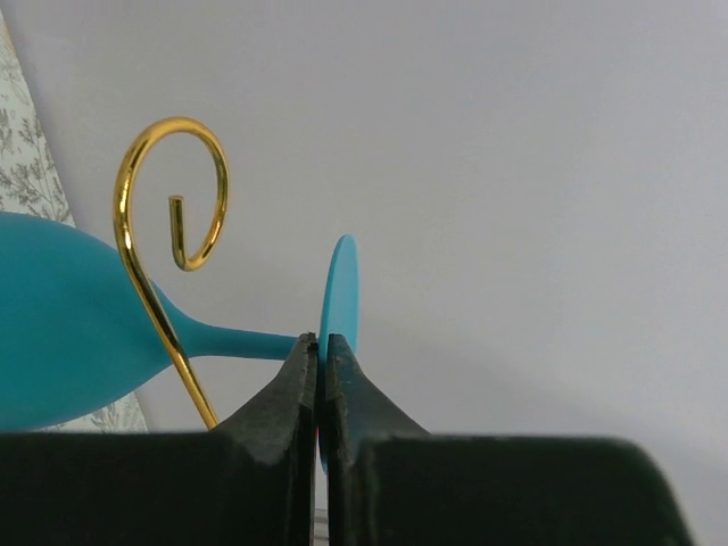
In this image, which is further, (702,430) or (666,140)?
(702,430)

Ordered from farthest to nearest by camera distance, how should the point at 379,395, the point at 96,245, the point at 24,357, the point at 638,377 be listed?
the point at 638,377
the point at 96,245
the point at 24,357
the point at 379,395

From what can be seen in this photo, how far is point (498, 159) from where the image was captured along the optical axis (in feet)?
1.25

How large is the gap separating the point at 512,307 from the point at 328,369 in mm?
356

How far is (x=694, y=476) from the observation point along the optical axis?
0.49 m

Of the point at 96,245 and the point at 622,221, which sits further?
the point at 622,221

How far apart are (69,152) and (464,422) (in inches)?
18.33

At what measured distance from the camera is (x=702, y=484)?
498mm

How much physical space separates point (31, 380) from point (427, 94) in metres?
0.31

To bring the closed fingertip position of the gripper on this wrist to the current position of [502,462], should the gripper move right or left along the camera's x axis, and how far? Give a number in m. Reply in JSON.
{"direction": "right", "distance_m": 0.022}

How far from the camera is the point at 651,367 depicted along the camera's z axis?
44.5 cm

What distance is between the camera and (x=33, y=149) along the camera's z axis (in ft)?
1.36

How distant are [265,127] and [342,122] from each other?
0.212 ft

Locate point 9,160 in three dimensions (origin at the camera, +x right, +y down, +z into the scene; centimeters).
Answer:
(-30.0, -9.5, 39.0)

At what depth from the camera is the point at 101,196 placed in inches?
17.85

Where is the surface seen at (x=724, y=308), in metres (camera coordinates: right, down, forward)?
(0.283, 0.029, 0.410)

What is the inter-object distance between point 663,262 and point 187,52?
40.6cm

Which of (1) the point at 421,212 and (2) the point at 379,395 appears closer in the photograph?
(2) the point at 379,395

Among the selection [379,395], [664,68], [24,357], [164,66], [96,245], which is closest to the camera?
[379,395]

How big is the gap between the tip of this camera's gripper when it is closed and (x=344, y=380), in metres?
0.05

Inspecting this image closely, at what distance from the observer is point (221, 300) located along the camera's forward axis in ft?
1.59

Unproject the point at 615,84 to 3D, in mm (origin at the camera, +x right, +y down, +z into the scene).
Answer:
(168, -126, 344)

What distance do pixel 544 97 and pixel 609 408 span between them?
293 mm

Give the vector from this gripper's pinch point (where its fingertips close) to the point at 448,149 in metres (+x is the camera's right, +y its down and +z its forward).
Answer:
(0.077, -0.114, 0.233)

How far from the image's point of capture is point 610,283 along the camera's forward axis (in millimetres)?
413

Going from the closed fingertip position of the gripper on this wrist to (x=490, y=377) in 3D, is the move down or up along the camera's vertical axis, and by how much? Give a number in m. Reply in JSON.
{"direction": "down", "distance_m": 0.079}

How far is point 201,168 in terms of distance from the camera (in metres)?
0.42
